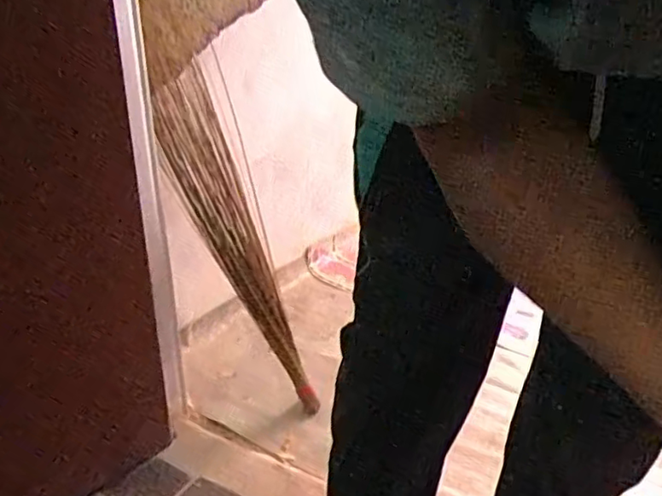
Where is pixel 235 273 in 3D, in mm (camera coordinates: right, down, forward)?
(-187, 49, 1195)

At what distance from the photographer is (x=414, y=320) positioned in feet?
2.34

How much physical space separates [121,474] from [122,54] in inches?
27.65

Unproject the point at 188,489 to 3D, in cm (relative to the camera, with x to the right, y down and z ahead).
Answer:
(-25.2, 42.6, 108.0)

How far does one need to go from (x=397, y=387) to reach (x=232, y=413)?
0.65m

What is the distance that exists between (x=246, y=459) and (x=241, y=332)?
42.4 cm

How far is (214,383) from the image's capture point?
4.506ft

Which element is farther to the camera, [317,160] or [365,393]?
[317,160]

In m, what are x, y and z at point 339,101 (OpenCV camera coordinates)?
(0.023, -0.420, 1.760)

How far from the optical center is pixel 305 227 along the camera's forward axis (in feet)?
6.11

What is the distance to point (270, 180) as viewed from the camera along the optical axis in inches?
61.46

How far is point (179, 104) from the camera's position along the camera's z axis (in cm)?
114.4

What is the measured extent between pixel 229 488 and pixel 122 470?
0.617 feet

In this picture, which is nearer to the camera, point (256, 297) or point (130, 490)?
point (130, 490)

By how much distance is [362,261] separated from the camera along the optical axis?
2.329ft

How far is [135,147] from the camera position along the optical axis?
93.1cm

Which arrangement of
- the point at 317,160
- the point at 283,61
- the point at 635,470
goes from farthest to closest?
the point at 317,160, the point at 283,61, the point at 635,470

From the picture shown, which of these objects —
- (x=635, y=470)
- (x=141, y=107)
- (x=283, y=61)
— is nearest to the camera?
(x=635, y=470)

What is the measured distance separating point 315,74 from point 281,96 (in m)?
0.16

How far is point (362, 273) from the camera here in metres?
0.71

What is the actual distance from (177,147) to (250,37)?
0.44 m

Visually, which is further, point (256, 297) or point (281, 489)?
point (256, 297)

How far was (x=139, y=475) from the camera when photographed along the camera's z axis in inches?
43.45
